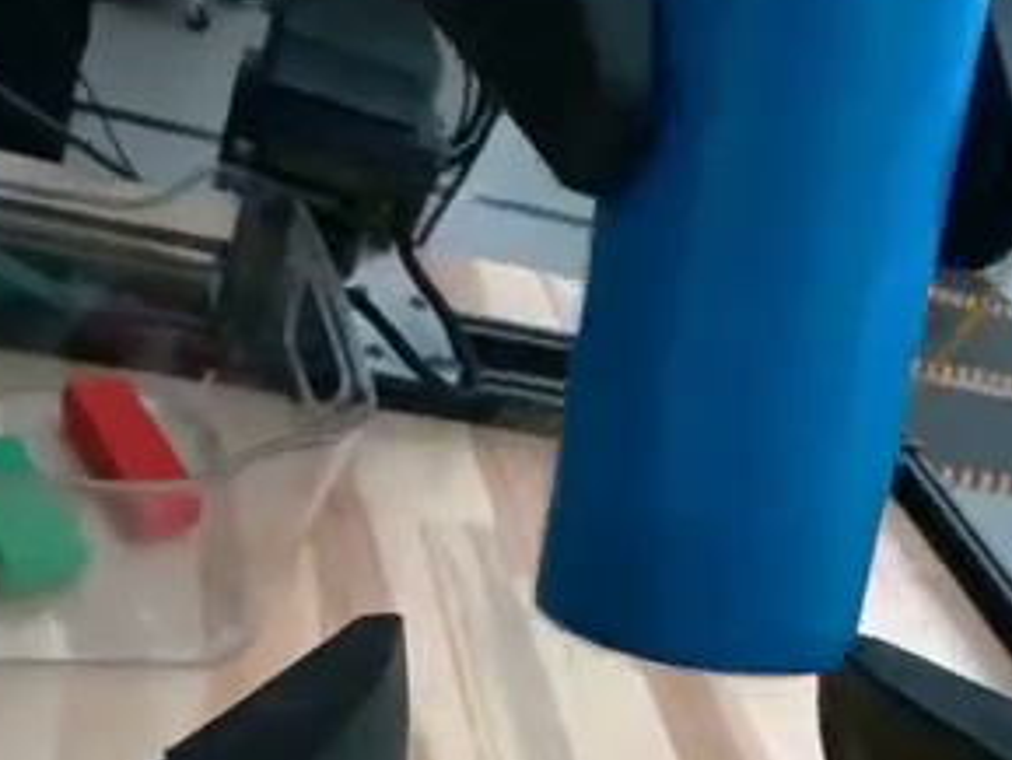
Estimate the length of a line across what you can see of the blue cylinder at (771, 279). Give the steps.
Actual size ~ 2.8 cm
Endpoints: (591, 243), (921, 310)
Size in pixels = sqrt((921 - 591)**2 + (310 - 243)**2) = 337 px
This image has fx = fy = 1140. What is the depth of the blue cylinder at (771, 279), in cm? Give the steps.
Depth = focal length * actual size / size in pixels = 1140 * 2.8 / 337 = 9.5 cm
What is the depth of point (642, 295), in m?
0.10
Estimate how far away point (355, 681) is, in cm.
9.1
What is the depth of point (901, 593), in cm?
58.4
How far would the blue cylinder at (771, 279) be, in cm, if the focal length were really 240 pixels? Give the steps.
Depth = focal length * actual size / size in pixels = 240 * 2.8 / 337 = 2.0 cm
